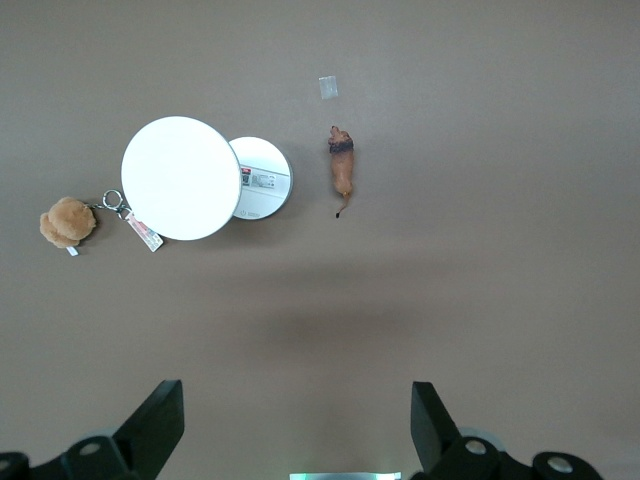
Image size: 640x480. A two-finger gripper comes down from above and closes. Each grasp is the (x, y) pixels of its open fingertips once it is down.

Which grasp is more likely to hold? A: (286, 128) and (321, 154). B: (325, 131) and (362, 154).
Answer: B

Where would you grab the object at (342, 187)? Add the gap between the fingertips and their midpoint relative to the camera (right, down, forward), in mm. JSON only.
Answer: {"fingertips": [[315, 161], [369, 152]], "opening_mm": 75, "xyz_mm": [26, -121, 538]}

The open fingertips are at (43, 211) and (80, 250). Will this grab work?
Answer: Yes

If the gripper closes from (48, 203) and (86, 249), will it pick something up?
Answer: Yes

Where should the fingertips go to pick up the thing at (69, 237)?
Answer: [[55, 199], [86, 245]]

